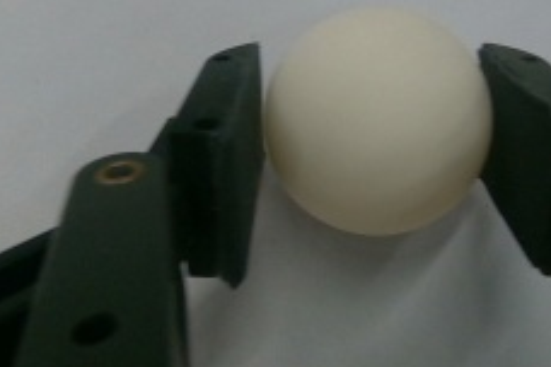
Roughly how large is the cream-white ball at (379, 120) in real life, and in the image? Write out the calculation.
Real size ≈ 4.0 cm
Endpoints: (379, 8), (379, 232)
Size in the image = 232 - 8 = 224 px
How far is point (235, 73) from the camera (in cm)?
9.1
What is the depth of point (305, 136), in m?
0.086
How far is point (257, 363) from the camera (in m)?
0.093
